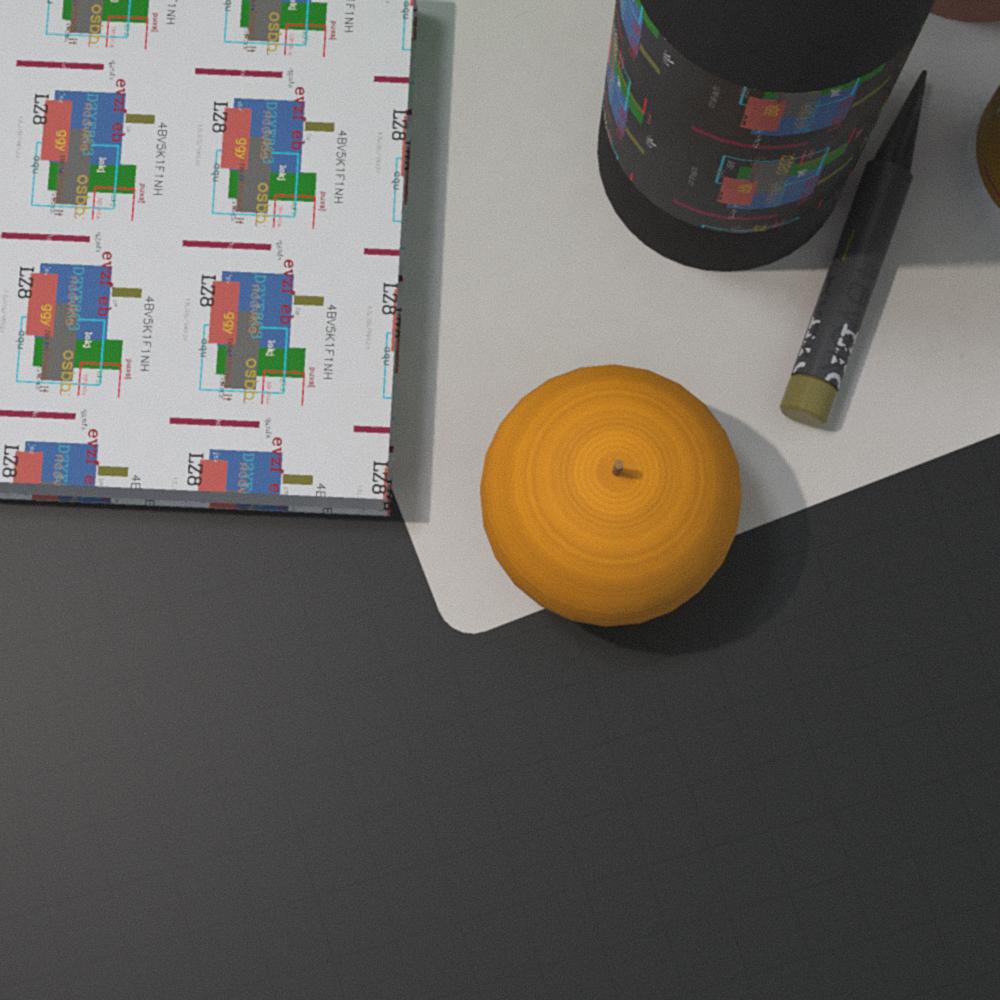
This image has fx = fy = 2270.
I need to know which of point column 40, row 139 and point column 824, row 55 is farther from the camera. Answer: Point column 40, row 139.
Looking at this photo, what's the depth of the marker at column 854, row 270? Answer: 66.3 centimetres.
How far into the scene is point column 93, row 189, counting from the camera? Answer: 65.4 centimetres.
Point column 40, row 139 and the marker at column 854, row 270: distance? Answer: 24.0 centimetres.
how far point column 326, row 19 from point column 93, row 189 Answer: 8.4 centimetres.
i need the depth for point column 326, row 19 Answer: 66.3 centimetres.
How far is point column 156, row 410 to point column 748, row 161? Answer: 18.3 centimetres.
